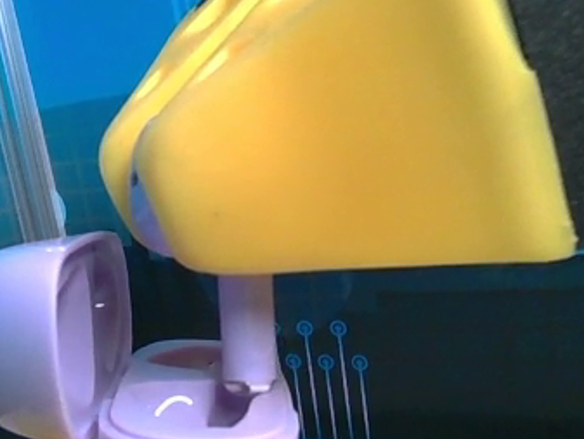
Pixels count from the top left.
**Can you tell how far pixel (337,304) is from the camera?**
It's 0.72m away.

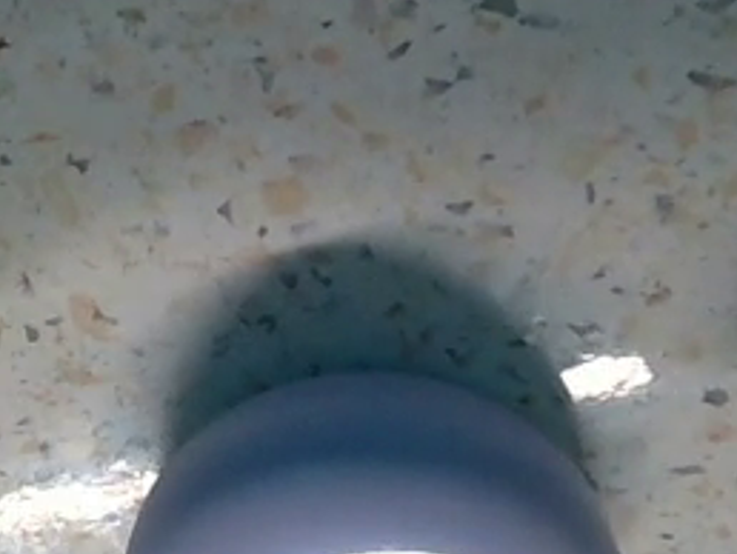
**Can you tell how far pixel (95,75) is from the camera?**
It's 0.10m away.

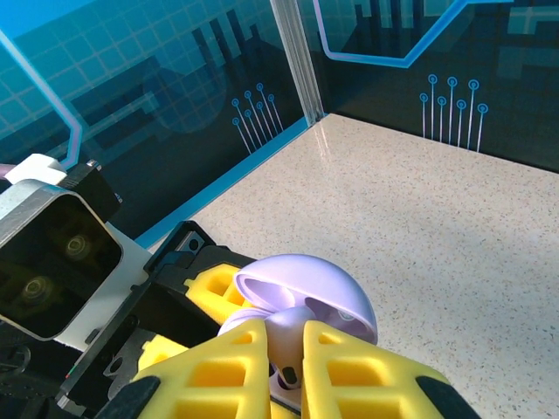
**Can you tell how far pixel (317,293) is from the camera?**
It's 0.10m away.

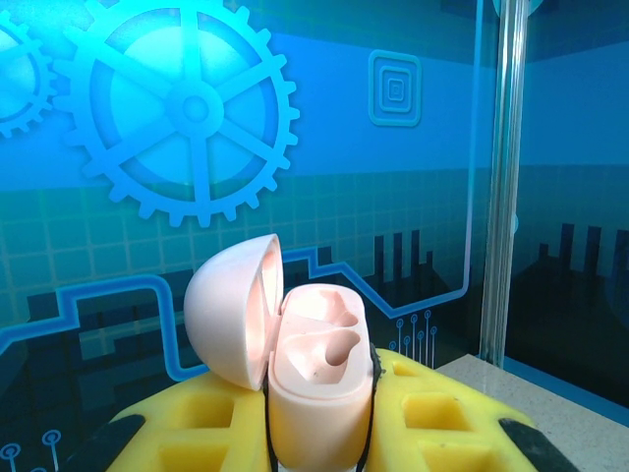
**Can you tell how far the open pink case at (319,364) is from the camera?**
It's 0.08m away.

